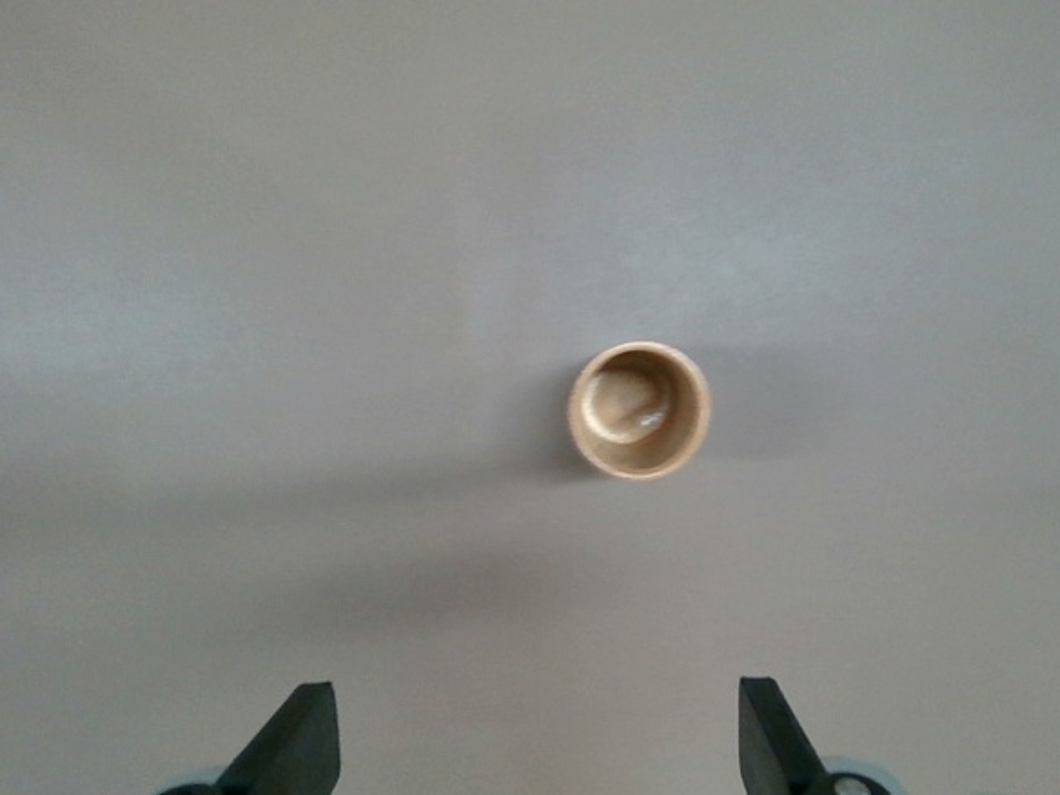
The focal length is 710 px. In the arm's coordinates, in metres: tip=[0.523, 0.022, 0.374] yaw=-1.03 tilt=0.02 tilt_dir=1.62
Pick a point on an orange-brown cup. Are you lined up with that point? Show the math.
Orange-brown cup: at (639, 400)
Going straight down, the gripper lands at: (576, 465)
Error right in the image: about 0.047 m
Error up in the image: about 0.050 m
Image right, in the arm's axes = (cos(yaw), sin(yaw)) = (cos(-1.03), sin(-1.03)) = (0.515, -0.857)
Image up, in the arm's axes = (-sin(yaw), cos(yaw)) = (0.857, 0.515)
Move = error right * image right + error up * image up = 0.047 * (0.515, -0.857) + 0.050 * (0.857, 0.515) = (0.067, -0.015) m
New position = tip + move = (0.523, 0.022) + (0.067, -0.015) = (0.590, 0.007) m
Length of the move = sqrt(0.067^2 + (-0.015)^2) = 0.069 m
Lined up (within 0.02 m)? 0.069 >= 0.02, so no
